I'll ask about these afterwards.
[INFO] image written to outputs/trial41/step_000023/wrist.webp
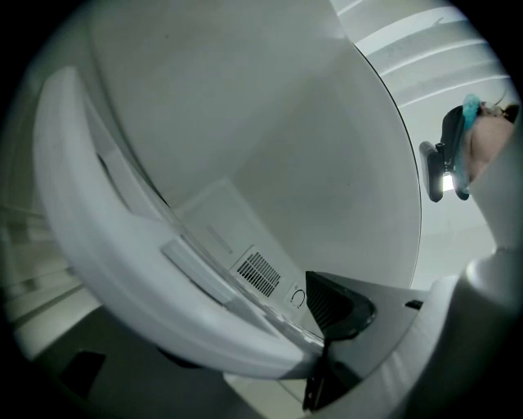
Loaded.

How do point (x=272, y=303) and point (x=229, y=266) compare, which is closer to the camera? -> point (x=229, y=266)
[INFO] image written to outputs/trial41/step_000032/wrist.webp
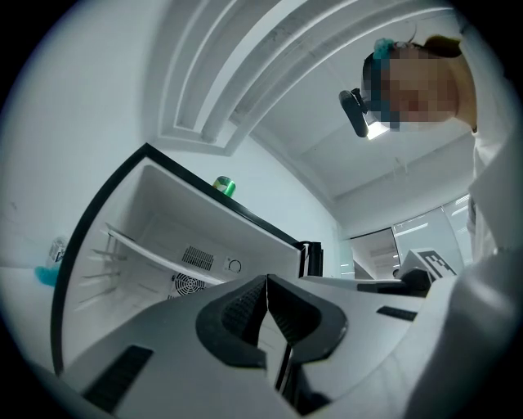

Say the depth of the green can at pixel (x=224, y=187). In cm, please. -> 31.7
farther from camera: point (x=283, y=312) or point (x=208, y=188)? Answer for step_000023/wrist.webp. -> point (x=283, y=312)
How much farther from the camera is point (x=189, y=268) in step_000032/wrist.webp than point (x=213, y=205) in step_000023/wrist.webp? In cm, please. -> 11.3
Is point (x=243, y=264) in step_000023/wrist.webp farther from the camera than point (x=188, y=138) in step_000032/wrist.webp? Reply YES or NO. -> NO.
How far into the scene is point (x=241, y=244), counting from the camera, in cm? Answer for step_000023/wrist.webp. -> 20.8
